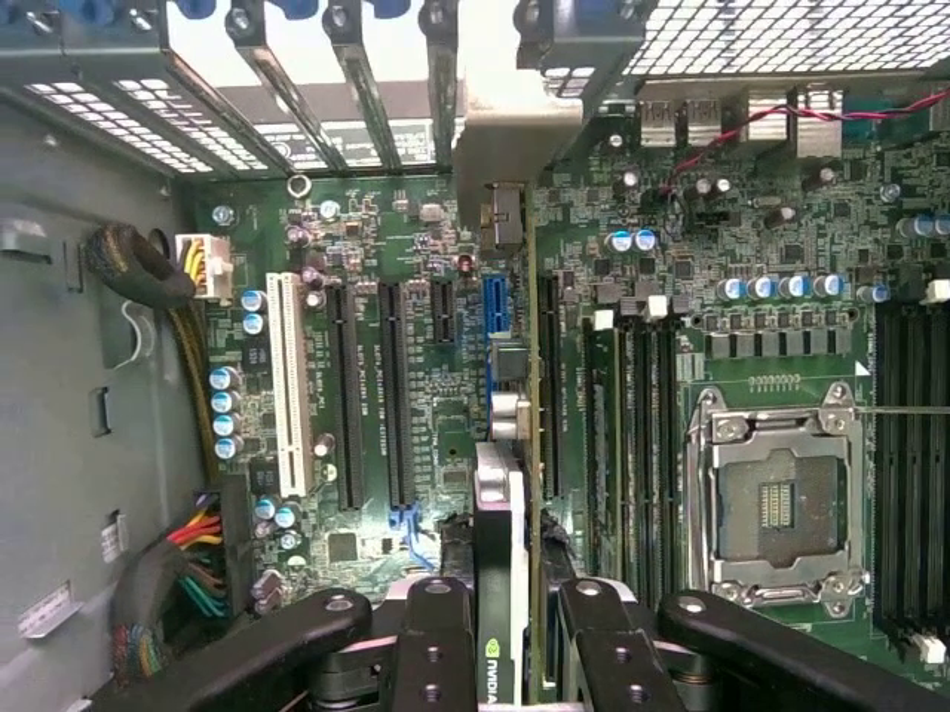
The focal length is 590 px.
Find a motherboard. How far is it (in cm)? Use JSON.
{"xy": [403, 224], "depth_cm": 23.2}
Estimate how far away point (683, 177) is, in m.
0.233
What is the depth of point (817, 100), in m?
0.206
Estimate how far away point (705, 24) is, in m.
0.160
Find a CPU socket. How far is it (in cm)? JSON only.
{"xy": [781, 497], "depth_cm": 24.4}
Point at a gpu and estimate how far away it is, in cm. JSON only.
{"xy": [499, 534], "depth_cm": 13.2}
